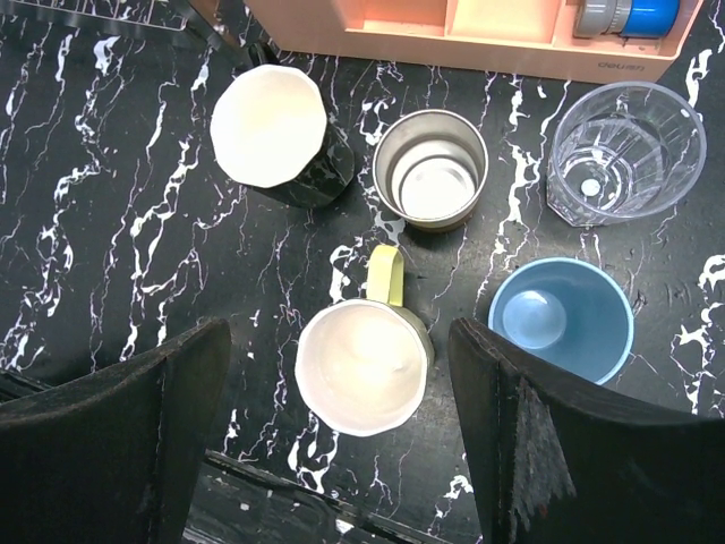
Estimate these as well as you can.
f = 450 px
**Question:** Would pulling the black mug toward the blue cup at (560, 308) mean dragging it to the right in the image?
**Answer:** yes

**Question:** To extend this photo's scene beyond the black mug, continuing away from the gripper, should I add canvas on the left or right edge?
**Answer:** left

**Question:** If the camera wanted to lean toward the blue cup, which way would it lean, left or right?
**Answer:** right

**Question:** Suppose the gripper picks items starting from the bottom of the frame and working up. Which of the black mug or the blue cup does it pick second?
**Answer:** the black mug

